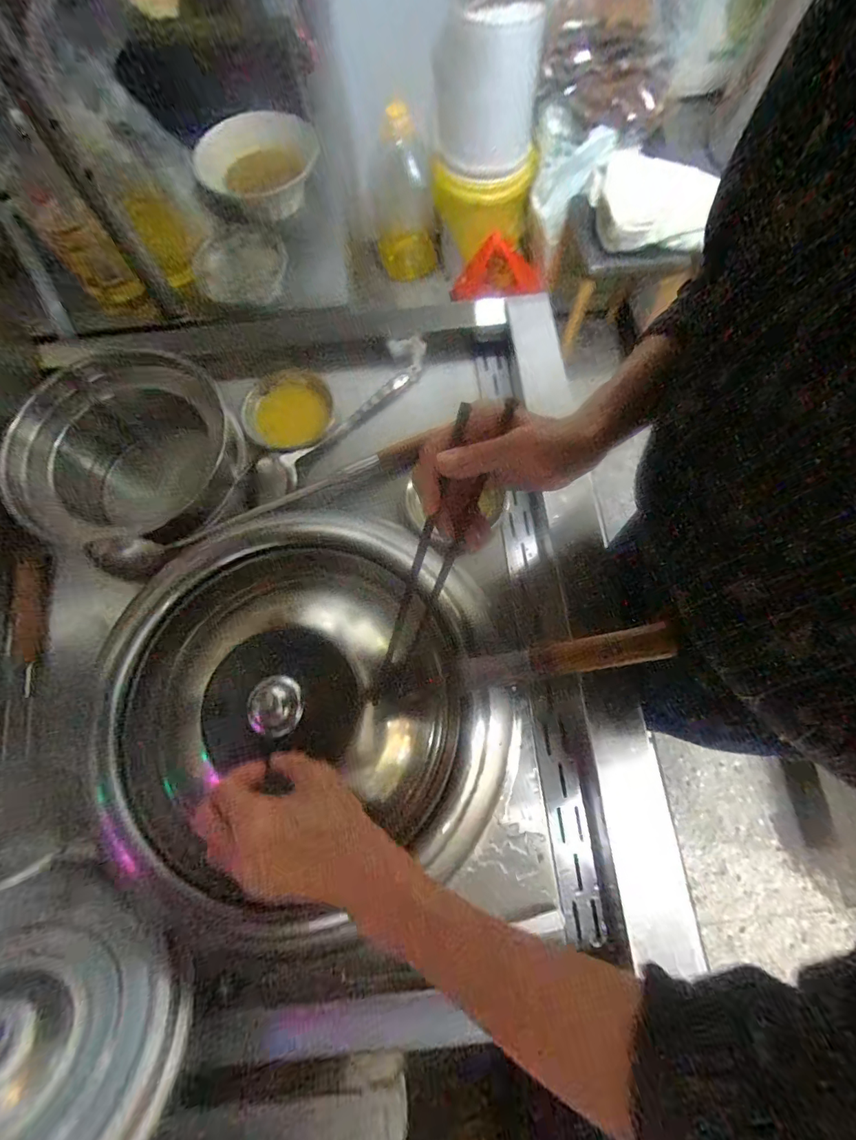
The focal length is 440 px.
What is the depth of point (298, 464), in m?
0.693
